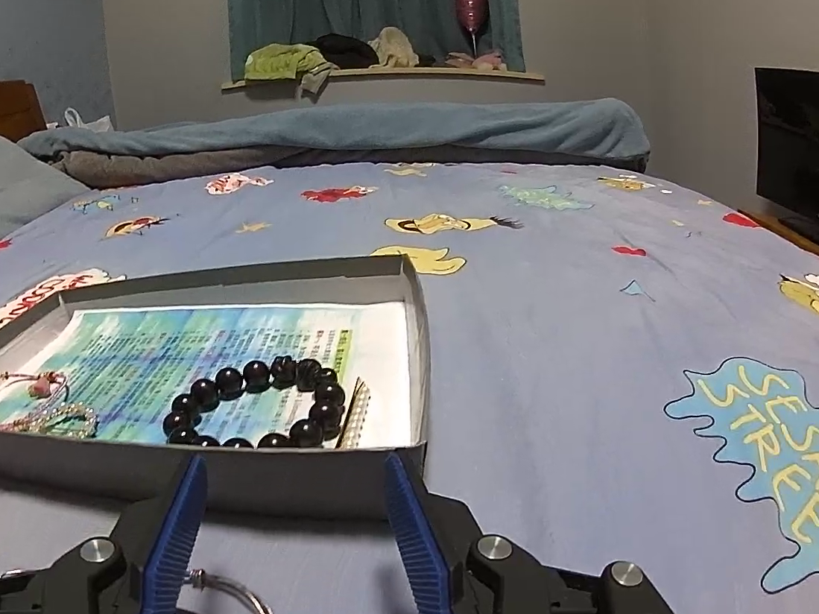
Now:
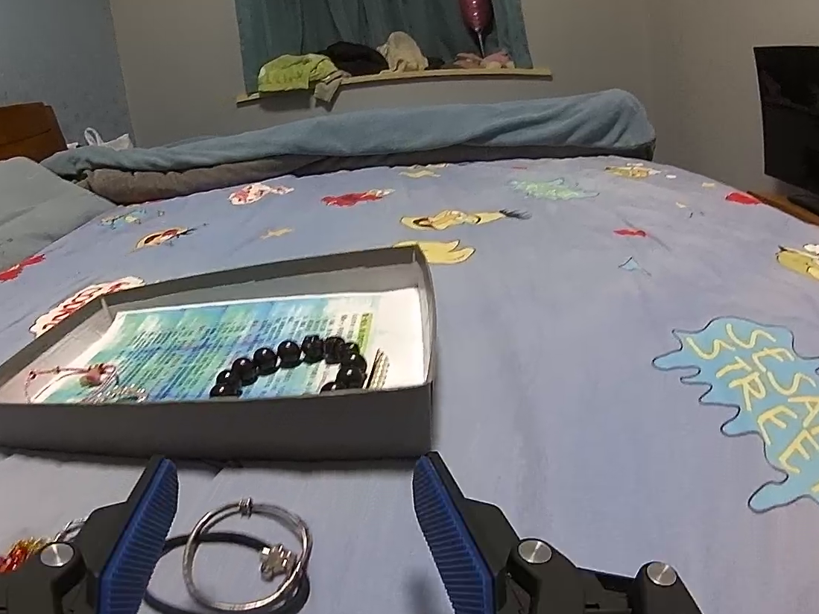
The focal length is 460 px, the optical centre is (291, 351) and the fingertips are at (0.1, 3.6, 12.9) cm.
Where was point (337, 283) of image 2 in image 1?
[315, 292]
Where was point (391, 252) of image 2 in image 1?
[377, 261]
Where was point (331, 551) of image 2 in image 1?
out of view
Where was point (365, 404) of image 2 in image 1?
[346, 462]
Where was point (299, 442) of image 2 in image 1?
[266, 498]
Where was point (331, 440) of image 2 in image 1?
[304, 497]
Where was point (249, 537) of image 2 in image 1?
out of view
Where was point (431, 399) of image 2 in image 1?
[423, 455]
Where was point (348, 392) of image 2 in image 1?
[327, 446]
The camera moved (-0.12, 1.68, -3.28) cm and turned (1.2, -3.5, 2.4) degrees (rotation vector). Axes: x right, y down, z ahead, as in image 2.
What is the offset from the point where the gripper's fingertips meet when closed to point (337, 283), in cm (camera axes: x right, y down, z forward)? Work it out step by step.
Match in image 1: (315, 292)
Lens distortion: small
Without the rotation = (315, 292) rotated by (-1.2, 3.5, -2.4) degrees = (341, 300)
Parallax in y = 300 − 283 = 17 px
Pixels from centre = 300 − 351 = -51 px
Depth = (focal length × move down − pixels from centre × move ahead) ÷ parallax = (460 × 1.68 − (-51) × (-3.28)) ÷ 17 = (772.8 − 167.28) ÷ 17 = 605.52 ÷ 17 = 35.6 cm
Right of the camera = (x − centre x) × depth ÷ focal length = (337 − 291) × 35.6 ÷ 460 = 3.6 cm
Down from the camera = (y − centre y) × depth ÷ focal length = (283 − 351) × 35.6 ÷ 460 = -5.3 cm
Offset = (right, down, depth) − fingertips = (3.6, -5.3, 35.6) − (0.1, 3.6, 12.9) = (3.5, -8.9, 22.7) cm
Between the fingers? no
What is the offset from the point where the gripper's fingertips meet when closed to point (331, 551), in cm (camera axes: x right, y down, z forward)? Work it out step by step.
Match in image 1: out of view, so can't triangulate
Depth by eye ≈ 14.7 cm
Right of the camera ≈ 1.4 cm
Down from the camera ≈ 6.9 cm
Offset = (right, down, depth) − fingertips = (1.4, 6.9, 14.7) − (0.1, 3.6, 12.9) = (1.3, 3.3, 1.8) cm
Between the fingers? no
